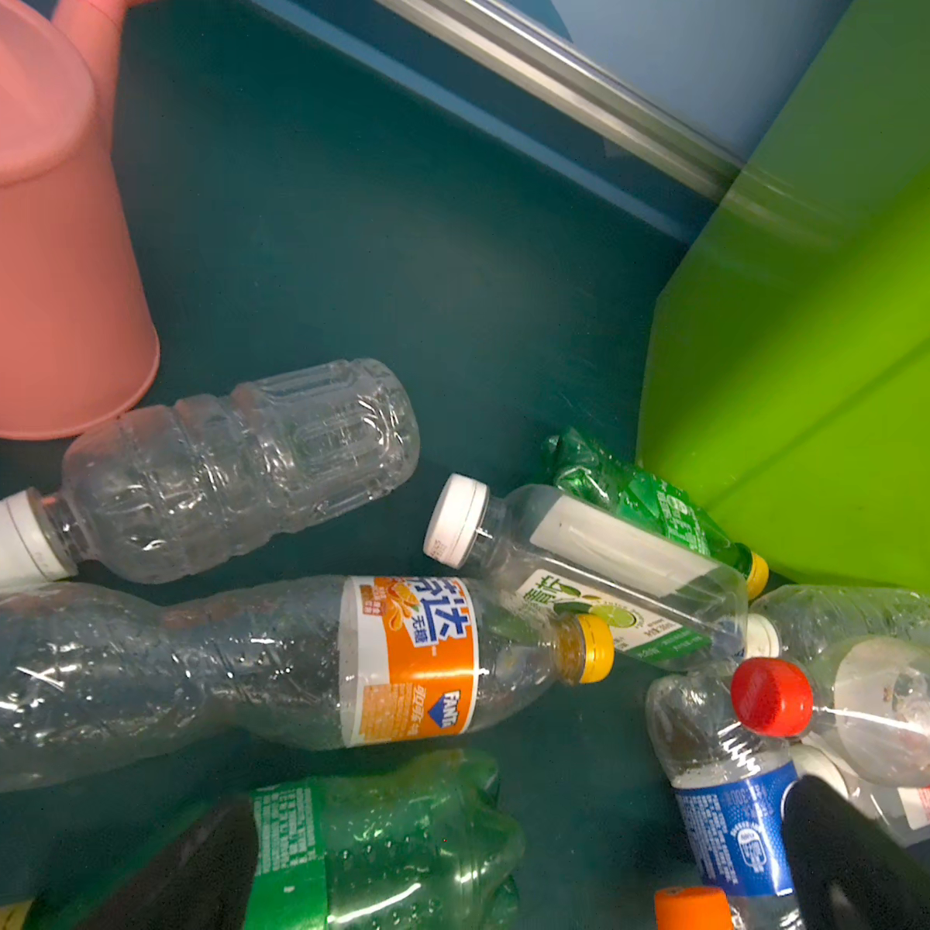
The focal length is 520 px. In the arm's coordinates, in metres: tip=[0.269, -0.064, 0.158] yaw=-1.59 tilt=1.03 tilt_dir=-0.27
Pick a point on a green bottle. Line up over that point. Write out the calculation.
Green bottle: pixel (390, 838)
Spot straight below the gripper: (393, 816)
Offset right in the image ≈ -0.001 m
Offset up in the image ≈ -0.006 m
Image right, in the arm's axes = (cos(yaw), sin(yaw)) = (cos(-1.59), sin(-1.59)) = (-0.019, -1.000)
Image up, in the arm's axes = (-sin(yaw), cos(yaw)) = (1.000, -0.019)
Move = offset right * image right + offset up * image up = -0.001 * (-0.019, -1.000) + (-0.006) * (1.000, -0.019) = (-0.006, 0.001) m
New position = tip + move = (0.269, -0.064) + (-0.006, 0.001) = (0.263, -0.063) m
Distance to move = sqrt((-0.006)^2 + 0.001^2) = 0.006 m
Lined up before the move (within 0.02 m)? 0.006 < 0.02, so yes
